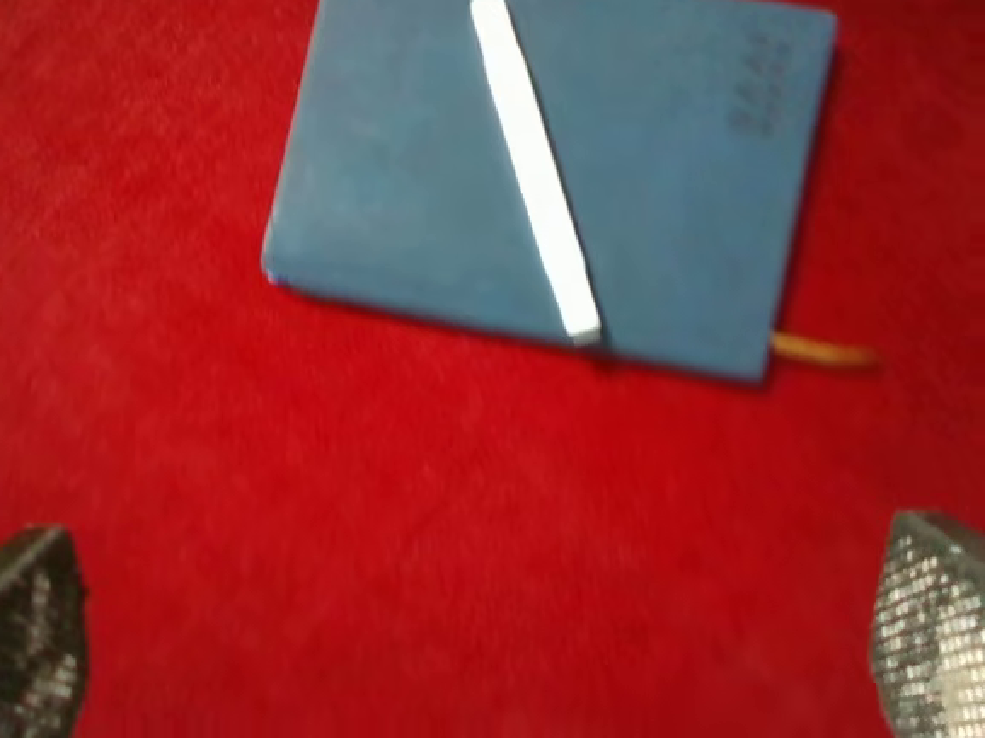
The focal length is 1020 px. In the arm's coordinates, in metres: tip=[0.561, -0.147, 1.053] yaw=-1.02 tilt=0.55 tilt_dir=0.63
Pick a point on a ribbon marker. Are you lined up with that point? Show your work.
Ribbon marker: at (823, 353)
Where the gripper would land: (482, 527)
Offset right in the image: about 0.141 m
Offset up in the image: about 0.069 m
Image right, in the arm's axes = (cos(yaw), sin(yaw)) = (cos(-1.02), sin(-1.02)) = (0.523, -0.852)
Image up, in the arm's axes = (-sin(yaw), cos(yaw)) = (0.852, 0.523)
Move = offset right * image right + offset up * image up = 0.141 * (0.523, -0.852) + 0.069 * (0.852, 0.523) = (0.133, -0.084) m
Target = tip + move = (0.561, -0.147) + (0.133, -0.084) = (0.694, -0.231) m
Distance to move = sqrt(0.133^2 + (-0.084)^2) = 0.157 m
Lined up (within 0.02 m)? 0.157 >= 0.02, so no
